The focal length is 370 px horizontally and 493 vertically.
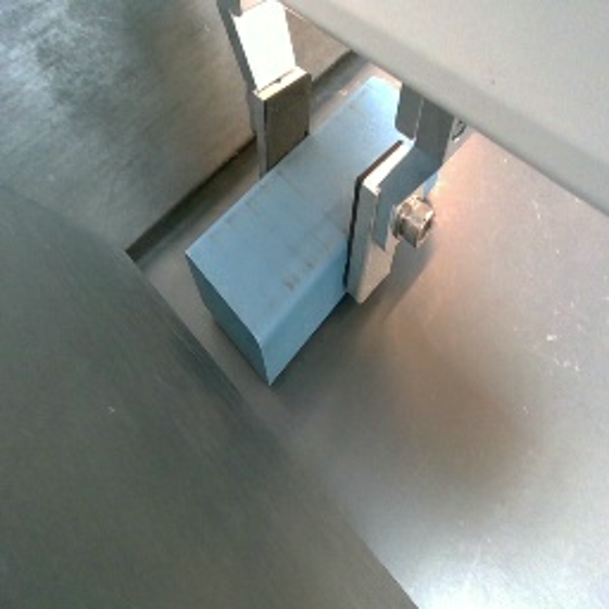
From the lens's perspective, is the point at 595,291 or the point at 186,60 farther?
the point at 186,60

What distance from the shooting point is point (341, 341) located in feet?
0.45

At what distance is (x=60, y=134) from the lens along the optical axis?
14.9 centimetres

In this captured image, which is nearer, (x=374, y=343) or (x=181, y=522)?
(x=181, y=522)

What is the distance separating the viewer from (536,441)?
11.6 centimetres

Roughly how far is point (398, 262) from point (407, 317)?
0.067ft

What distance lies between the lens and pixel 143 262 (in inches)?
6.49

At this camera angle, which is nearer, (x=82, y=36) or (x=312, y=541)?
(x=312, y=541)

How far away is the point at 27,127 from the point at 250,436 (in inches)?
5.03

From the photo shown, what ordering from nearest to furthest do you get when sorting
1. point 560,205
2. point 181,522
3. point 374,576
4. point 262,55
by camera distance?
point 181,522, point 374,576, point 262,55, point 560,205

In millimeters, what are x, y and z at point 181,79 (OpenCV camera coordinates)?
(-53, -78, 170)

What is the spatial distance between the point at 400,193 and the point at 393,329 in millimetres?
41

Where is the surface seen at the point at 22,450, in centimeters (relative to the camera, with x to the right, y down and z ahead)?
(-4.9, 1.9, 6.6)

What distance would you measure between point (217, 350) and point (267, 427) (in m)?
0.03

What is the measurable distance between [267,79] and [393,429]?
10.4cm

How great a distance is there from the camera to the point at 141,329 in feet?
0.39

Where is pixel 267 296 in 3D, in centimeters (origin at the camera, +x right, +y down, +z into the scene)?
(-1.0, -0.3, 12.5)

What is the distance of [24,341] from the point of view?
87 mm

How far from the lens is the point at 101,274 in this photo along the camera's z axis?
0.13 meters

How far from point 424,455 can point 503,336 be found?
46 millimetres

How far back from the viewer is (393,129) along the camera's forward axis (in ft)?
0.51

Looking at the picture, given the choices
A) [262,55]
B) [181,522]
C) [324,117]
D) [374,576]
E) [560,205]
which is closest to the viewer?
[181,522]

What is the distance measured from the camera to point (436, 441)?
11.9 cm
